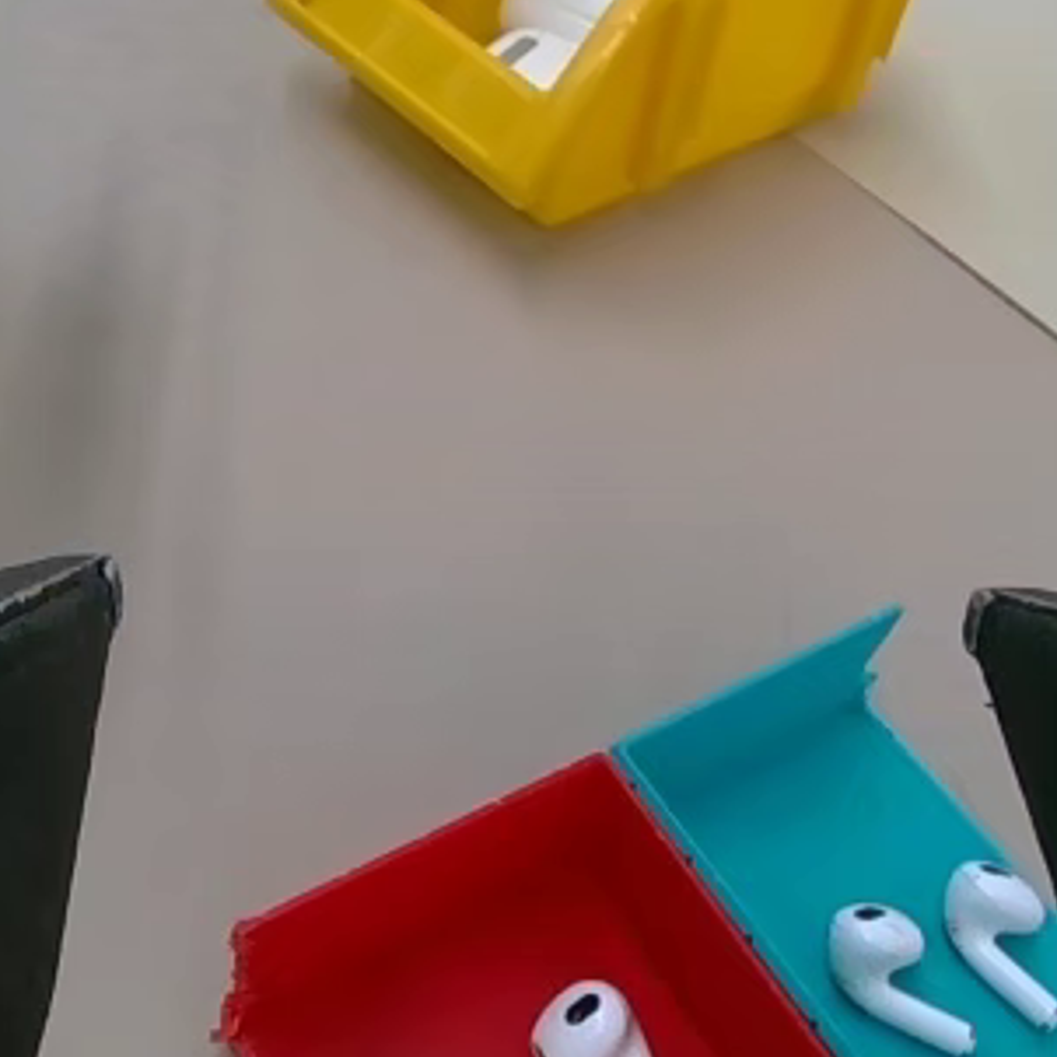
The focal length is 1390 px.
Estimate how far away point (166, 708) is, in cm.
27.5
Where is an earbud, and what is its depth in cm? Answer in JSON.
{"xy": [873, 943], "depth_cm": 24.4}
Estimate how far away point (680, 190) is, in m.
0.411
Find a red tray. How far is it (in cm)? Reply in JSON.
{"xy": [390, 985], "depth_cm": 23.9}
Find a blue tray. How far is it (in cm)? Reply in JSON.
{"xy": [803, 810], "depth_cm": 27.2}
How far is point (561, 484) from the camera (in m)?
0.326
